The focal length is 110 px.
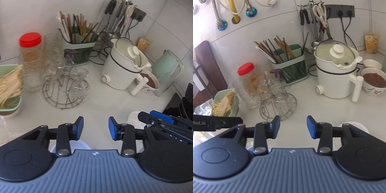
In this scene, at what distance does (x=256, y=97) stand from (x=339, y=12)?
0.66 metres

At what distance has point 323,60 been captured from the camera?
334 mm

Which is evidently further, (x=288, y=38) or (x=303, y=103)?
(x=288, y=38)

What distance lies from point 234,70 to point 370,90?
669 mm

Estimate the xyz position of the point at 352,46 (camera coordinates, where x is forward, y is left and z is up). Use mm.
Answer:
(637, -454, 358)

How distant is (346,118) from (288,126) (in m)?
0.22

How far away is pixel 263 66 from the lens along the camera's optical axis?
1.603 feet

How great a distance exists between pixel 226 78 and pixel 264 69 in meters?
0.25

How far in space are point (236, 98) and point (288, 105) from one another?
0.22m

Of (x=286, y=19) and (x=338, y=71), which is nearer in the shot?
(x=338, y=71)

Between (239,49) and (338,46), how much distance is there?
0.46 meters

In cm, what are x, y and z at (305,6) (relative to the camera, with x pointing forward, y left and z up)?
(37.6, -7.1, 41.7)

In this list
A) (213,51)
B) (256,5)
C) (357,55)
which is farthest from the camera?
(213,51)

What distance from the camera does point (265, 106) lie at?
1.629 ft

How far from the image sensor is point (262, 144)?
63 millimetres

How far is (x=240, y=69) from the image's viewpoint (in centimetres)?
48.5

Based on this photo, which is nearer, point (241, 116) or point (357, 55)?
point (357, 55)

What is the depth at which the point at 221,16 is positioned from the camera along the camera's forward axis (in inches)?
13.49

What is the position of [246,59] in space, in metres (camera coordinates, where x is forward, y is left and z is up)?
(0.524, 0.229, 0.195)

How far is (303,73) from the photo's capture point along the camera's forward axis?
1.846 feet

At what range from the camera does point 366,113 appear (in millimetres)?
340

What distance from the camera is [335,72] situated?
1.123 ft

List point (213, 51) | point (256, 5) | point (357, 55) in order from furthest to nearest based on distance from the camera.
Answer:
point (213, 51)
point (256, 5)
point (357, 55)
